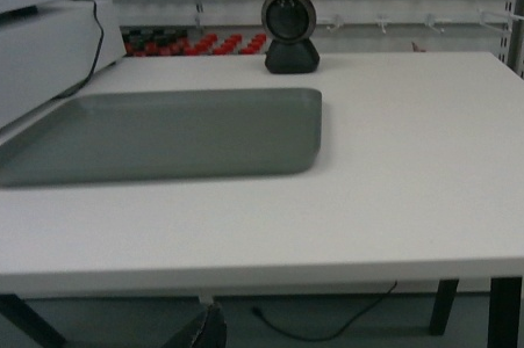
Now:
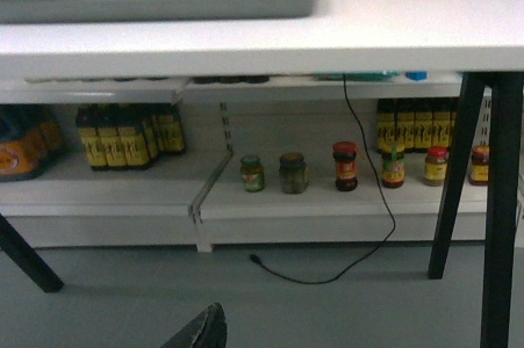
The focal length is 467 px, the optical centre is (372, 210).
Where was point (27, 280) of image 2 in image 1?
[29, 336]
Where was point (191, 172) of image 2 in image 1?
hidden
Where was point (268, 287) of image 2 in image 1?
[271, 344]
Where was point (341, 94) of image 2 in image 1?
hidden
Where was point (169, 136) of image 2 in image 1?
hidden
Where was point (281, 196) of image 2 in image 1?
hidden
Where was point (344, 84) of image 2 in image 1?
hidden
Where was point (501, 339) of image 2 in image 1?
out of view
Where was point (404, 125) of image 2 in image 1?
hidden
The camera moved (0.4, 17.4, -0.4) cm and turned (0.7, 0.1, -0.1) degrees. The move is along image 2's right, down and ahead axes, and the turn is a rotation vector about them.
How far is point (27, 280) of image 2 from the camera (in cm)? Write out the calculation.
In image 1: (29, 336)
Lens distortion: small
With the camera's turn undone = (29, 336) rotated by (-0.7, -0.1, 0.1) degrees = (26, 342)
Shift in y = 342 - 280 = 62 px
Pixels from centre = 342 - 210 = 132 px
Depth = (focal length * move down - pixels from centre * move ahead) / shift = (467 * 17.4 - 132 * (-0.4)) / 62 = (8125.8 - (-52.8)) / 62 = 8178.6 / 62 = 131.9 cm
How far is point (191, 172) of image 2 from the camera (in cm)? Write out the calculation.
In image 1: hidden, so can't triangulate
Estimated depth ≈ 147.9 cm
